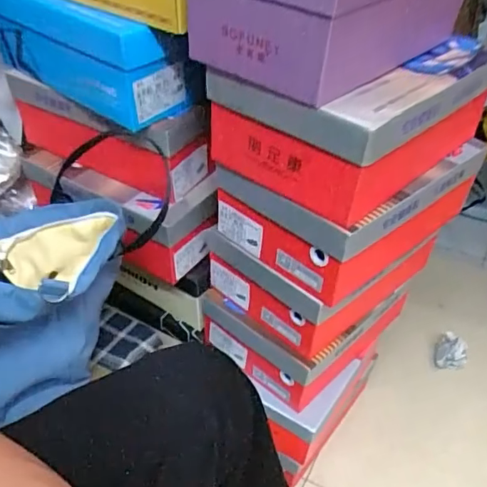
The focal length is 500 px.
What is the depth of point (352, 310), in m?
0.699
